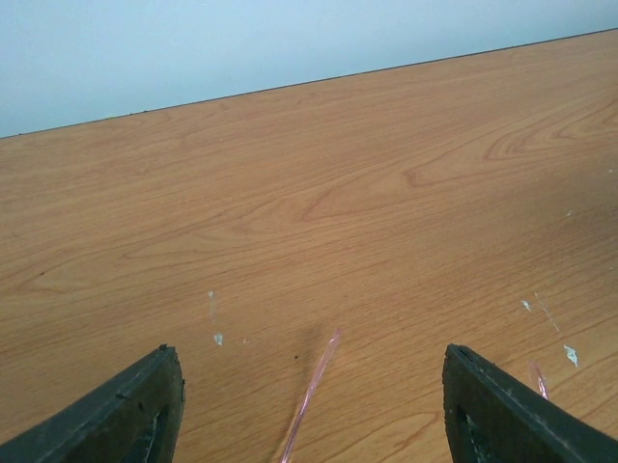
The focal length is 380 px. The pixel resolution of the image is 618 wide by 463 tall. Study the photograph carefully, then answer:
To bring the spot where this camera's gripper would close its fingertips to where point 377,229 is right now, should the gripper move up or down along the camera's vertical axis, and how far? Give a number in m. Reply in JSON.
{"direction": "up", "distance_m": 0.038}

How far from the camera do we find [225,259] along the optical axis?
0.276m

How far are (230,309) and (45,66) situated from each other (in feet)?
1.067

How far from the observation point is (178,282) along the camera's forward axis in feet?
0.862

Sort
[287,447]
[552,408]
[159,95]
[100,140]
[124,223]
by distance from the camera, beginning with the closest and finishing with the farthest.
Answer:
[552,408]
[287,447]
[124,223]
[100,140]
[159,95]

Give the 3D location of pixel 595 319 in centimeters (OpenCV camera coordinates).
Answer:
(19.3, 5.8, 24.9)

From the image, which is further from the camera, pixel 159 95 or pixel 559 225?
pixel 159 95

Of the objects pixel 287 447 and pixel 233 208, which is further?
pixel 233 208

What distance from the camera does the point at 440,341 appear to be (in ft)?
0.776

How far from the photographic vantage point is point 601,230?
0.305 m

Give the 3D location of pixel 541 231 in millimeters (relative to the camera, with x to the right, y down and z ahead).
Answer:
(190, -1, 303)

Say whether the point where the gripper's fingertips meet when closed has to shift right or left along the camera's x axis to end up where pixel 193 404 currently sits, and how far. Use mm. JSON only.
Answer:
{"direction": "left", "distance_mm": 64}

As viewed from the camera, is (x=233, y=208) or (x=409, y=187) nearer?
(x=233, y=208)

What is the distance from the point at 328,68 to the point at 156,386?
1.614ft

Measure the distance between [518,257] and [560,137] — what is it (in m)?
0.194

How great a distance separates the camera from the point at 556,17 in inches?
23.65

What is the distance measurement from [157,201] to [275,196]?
99mm

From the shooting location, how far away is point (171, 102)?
44.9cm

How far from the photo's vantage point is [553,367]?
0.227 meters

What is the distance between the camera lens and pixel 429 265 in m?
0.277

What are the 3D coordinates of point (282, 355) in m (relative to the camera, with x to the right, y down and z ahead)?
(-0.014, 0.074, 0.228)

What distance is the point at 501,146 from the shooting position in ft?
1.249

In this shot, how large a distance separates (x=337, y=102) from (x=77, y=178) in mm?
277

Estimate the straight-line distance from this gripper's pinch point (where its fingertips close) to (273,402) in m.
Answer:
0.131

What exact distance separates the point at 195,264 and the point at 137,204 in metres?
0.086

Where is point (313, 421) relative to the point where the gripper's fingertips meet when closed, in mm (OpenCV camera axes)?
(3, 67, 109)

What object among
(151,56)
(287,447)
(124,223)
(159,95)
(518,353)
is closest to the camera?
(287,447)
